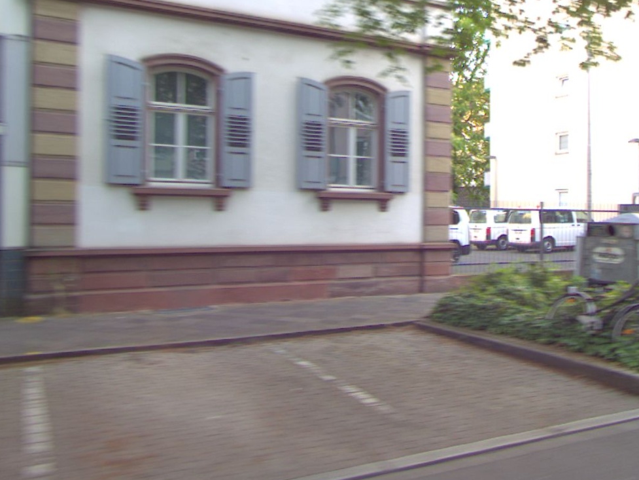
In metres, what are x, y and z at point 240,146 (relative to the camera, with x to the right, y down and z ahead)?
(-1.26, -1.45, 10.49)

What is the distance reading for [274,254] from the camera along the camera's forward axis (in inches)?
429

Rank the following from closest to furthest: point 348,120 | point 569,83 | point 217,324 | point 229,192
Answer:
1. point 217,324
2. point 229,192
3. point 348,120
4. point 569,83

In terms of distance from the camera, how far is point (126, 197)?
987 centimetres

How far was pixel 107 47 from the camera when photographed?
966 centimetres

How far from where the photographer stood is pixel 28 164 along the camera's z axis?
30.3 feet

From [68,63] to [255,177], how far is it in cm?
315

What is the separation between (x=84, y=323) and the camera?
8.66 m

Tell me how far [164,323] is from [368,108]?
5396mm

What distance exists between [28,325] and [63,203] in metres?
1.78

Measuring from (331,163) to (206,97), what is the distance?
2.73m

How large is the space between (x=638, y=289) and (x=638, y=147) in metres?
23.0

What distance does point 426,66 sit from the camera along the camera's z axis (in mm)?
9667

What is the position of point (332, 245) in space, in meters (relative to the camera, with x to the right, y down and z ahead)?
(0.25, 0.10, 11.27)

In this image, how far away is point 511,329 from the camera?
7.72 metres

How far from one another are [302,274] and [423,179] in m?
2.91

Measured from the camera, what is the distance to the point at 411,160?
1191 cm

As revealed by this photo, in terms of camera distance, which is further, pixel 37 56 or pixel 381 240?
pixel 381 240

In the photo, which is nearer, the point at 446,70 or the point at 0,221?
the point at 0,221

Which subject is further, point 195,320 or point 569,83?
point 569,83

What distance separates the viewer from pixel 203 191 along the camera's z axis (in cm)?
1030

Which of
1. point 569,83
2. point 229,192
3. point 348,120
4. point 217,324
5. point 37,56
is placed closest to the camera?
point 217,324

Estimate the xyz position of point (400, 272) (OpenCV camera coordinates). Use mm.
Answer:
(1514, 563, 11875)
